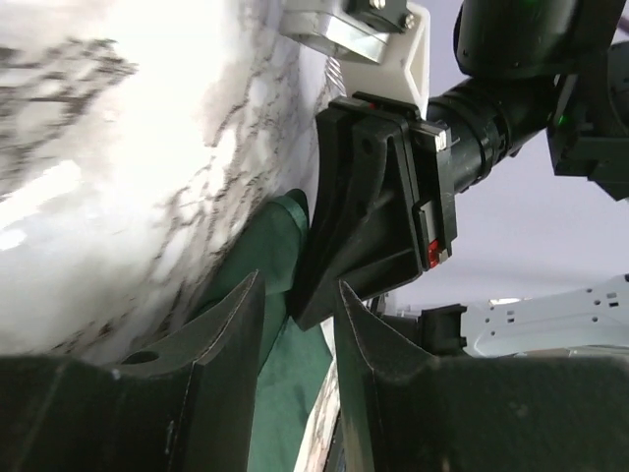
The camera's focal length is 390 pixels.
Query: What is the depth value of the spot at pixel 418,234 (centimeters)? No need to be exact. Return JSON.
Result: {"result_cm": 21}
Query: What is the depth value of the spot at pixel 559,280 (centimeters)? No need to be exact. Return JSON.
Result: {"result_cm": 79}
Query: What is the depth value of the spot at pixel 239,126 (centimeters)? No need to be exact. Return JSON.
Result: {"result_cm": 17}
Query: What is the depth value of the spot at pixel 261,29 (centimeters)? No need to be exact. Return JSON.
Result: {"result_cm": 19}
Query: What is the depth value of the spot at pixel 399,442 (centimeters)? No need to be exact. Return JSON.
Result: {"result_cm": 5}
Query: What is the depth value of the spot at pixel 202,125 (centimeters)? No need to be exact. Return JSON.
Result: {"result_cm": 15}
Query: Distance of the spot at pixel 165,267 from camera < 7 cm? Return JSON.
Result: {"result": false}
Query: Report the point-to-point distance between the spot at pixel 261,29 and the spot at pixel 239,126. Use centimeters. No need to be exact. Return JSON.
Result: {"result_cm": 6}
